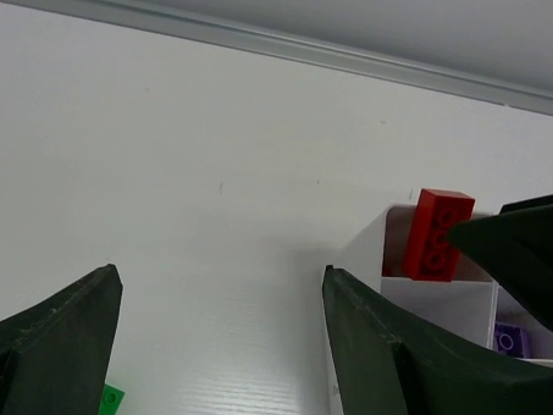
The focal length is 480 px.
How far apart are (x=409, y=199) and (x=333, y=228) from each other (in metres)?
0.10

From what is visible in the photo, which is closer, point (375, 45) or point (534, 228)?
point (534, 228)

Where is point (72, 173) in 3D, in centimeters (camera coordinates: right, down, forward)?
(-18.6, -3.1, 42.4)

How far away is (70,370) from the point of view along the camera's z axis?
0.10 meters

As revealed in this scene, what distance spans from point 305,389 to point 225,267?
0.414 feet

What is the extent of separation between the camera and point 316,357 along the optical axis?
423 millimetres

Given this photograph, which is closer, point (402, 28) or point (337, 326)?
point (337, 326)

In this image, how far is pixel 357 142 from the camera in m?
0.54

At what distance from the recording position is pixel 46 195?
409 mm

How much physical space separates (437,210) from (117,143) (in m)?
0.29

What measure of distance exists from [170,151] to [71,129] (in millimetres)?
95

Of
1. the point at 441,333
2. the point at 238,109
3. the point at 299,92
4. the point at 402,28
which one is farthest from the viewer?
the point at 402,28

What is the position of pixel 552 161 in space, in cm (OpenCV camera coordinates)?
(33.9, -5.6, 61.3)

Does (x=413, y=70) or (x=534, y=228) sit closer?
(x=534, y=228)

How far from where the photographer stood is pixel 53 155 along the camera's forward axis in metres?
0.43

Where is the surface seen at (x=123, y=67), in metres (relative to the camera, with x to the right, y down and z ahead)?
(-0.158, -0.145, 0.487)

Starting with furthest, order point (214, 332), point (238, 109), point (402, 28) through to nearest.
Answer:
point (402, 28)
point (238, 109)
point (214, 332)

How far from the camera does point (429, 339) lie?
0.09 meters

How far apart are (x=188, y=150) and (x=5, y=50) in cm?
20.7

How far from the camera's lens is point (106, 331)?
133 millimetres

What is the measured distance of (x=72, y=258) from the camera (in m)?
0.39

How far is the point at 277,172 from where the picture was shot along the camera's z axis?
1.605 feet

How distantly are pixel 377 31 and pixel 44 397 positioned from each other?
603 mm
